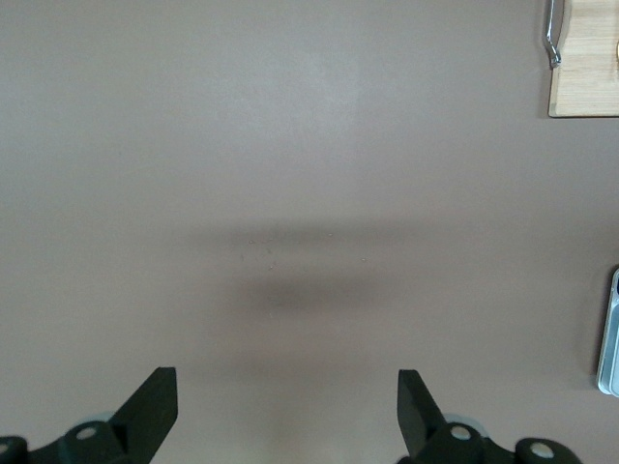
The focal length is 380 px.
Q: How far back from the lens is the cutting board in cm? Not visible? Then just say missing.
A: 47.4cm
